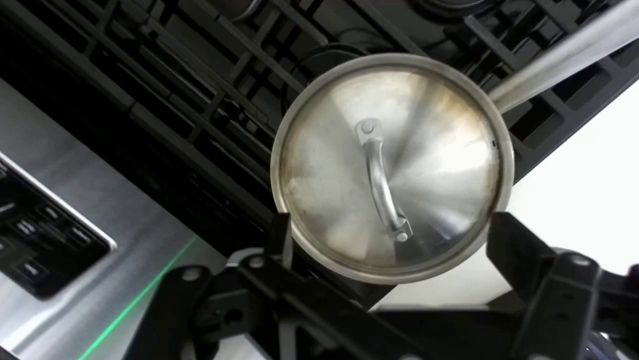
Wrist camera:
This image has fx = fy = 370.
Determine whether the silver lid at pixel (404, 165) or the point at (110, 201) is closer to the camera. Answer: The silver lid at pixel (404, 165)
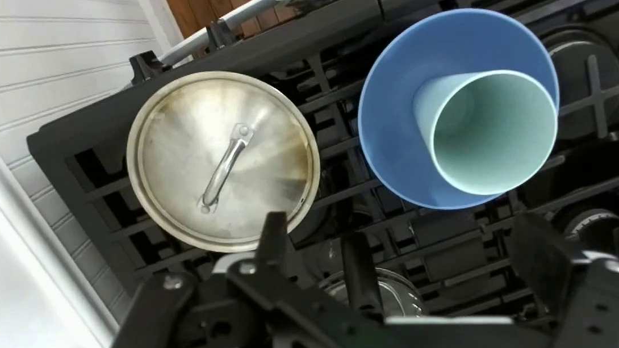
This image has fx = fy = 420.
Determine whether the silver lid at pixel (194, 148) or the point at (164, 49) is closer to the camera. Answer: The silver lid at pixel (194, 148)
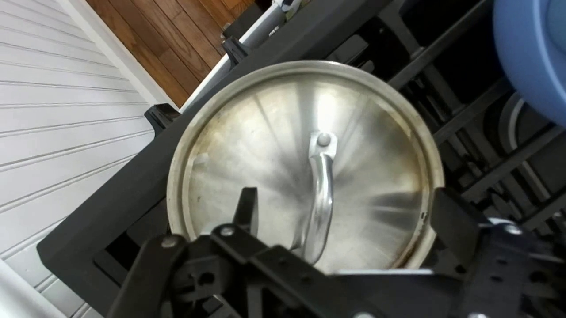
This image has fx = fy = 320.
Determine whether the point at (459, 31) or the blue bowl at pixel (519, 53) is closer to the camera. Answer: The blue bowl at pixel (519, 53)
